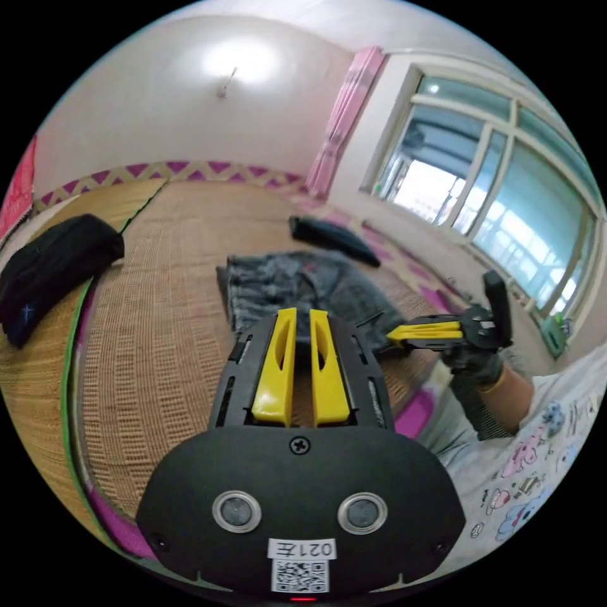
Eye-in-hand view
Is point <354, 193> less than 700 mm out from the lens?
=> Nope
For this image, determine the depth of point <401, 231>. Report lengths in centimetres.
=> 111.2 cm from the camera.
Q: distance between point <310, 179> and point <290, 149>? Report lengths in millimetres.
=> The distance is about 384 mm.
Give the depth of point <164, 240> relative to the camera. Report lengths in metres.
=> About 0.332 m.
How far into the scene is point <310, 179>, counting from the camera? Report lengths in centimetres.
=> The depth is 147.1 cm.
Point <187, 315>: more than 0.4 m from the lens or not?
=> Nope
